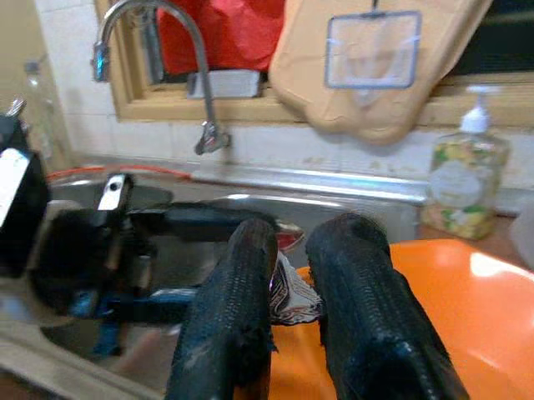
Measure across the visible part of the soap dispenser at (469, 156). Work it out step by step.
Real size: about 18.0 cm
Endpoints: (453, 233), (485, 86)
Size in the image = sqrt((485 - 453)^2 + (233 - 86)^2) = 150 px
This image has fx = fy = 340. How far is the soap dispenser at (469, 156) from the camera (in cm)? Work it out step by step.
Depth = focal length * real size / size in the image = 340 * 18.0 / 150 = 40.8 cm
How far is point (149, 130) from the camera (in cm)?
77.8
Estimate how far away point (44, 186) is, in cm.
13.8
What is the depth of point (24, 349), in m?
0.290
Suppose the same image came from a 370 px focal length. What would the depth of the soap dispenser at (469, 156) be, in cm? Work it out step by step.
Depth = focal length * real size / size in the image = 370 * 18.0 / 150 = 44.4 cm
